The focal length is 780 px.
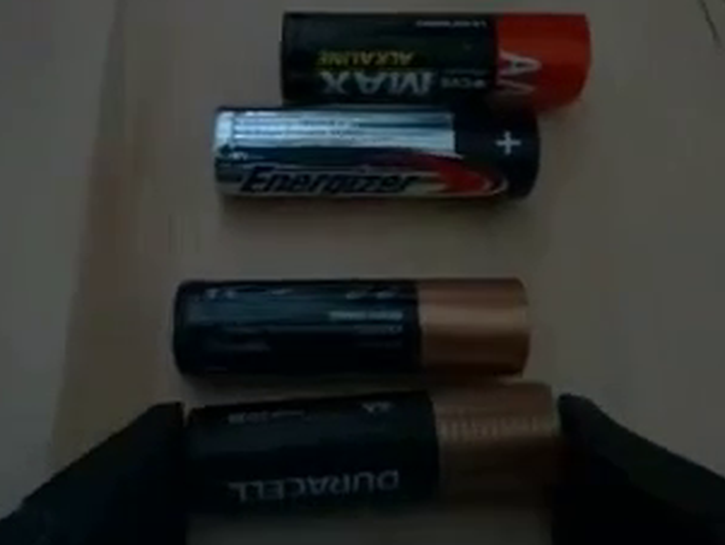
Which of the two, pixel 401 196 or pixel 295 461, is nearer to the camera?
pixel 295 461

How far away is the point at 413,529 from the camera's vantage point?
0.10 metres

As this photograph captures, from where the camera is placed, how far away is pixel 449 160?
0.374 feet

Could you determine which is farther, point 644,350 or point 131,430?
point 644,350

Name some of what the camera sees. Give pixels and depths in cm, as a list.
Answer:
- black-and-copper battery (372, 454): 9.7 cm

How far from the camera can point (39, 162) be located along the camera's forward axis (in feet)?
0.40

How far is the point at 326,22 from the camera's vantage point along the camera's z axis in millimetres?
119

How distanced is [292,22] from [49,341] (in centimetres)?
6.0

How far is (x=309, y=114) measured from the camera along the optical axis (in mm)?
114

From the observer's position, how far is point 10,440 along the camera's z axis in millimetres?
105

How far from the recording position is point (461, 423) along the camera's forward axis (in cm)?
9.9

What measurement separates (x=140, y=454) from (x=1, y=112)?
0.07 meters

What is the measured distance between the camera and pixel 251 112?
4.47 inches

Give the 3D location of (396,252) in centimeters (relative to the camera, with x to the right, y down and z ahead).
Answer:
(0.5, -0.3, 11.9)

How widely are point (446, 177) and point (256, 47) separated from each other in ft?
0.14

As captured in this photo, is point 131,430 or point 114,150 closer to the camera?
point 131,430

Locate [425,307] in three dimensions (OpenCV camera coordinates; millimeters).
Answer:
(8, 5, 102)

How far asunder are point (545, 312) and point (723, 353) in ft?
0.08
